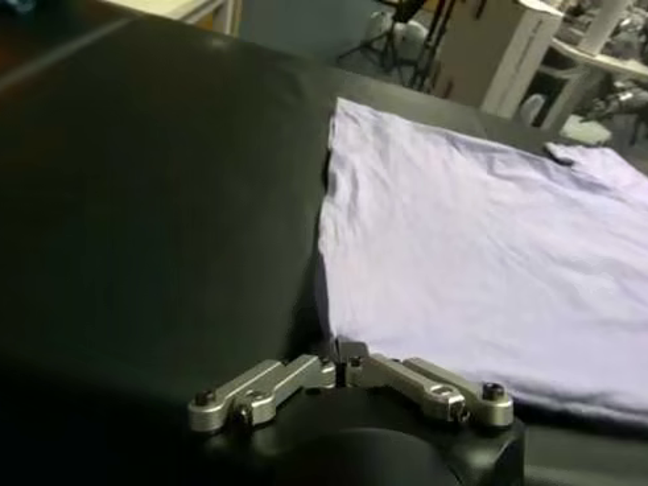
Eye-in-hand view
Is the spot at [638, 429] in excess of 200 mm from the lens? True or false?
True
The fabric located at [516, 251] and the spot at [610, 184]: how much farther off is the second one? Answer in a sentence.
The depth of the spot at [610, 184] minus the depth of the fabric located at [516, 251] comes out to 171 mm.
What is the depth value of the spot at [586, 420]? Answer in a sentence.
The distance from the camera to the spot at [586, 420] comes out to 282 mm.
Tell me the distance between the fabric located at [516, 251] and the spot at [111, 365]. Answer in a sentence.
The fabric located at [516, 251] and the spot at [111, 365] are 338 mm apart.
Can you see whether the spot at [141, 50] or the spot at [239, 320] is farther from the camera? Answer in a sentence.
In terms of distance to the camera, between the spot at [141, 50] and the spot at [239, 320] the larger belongs to the spot at [141, 50].
